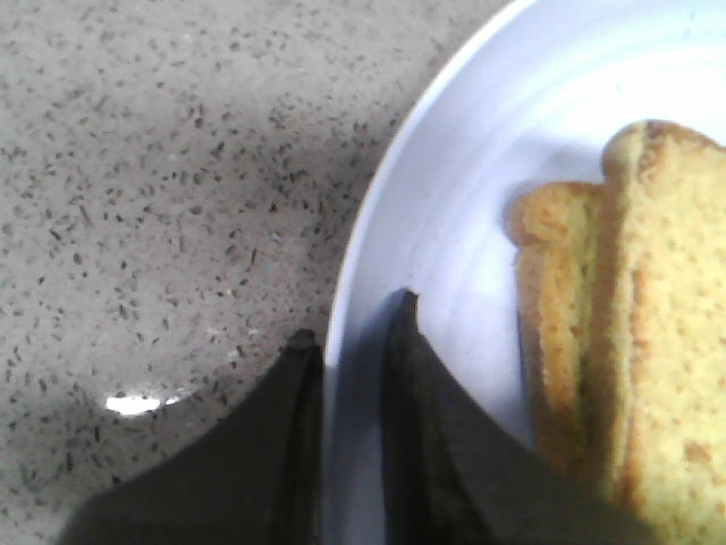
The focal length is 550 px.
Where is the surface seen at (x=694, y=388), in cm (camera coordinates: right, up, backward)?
(6.7, -2.9, -11.3)

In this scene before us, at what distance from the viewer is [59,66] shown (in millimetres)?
136

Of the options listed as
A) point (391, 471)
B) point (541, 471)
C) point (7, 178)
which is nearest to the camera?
point (541, 471)

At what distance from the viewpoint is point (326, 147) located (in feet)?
0.453

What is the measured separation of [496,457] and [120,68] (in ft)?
0.400

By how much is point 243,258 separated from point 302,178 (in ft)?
0.079

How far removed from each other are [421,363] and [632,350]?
4.5 cm

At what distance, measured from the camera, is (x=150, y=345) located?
0.130 m

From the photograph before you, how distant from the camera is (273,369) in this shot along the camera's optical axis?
10.2 centimetres

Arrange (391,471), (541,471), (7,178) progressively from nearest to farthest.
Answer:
(541,471) → (391,471) → (7,178)

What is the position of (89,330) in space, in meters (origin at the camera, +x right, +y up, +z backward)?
(-0.064, -0.019, -0.130)

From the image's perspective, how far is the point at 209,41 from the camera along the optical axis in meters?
0.139

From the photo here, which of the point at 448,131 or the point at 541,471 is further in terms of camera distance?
the point at 448,131

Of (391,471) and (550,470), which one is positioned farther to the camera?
(391,471)

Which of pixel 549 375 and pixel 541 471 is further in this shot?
pixel 549 375

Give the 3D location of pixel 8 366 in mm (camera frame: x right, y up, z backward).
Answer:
(-81, -27, -128)

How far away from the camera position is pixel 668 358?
0.114 m

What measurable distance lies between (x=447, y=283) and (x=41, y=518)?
0.108m

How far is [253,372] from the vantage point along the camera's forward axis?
131 mm

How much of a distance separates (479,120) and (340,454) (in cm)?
8.5

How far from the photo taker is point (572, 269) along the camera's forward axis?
0.417 feet

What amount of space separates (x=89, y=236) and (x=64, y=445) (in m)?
0.048

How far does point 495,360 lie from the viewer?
141mm
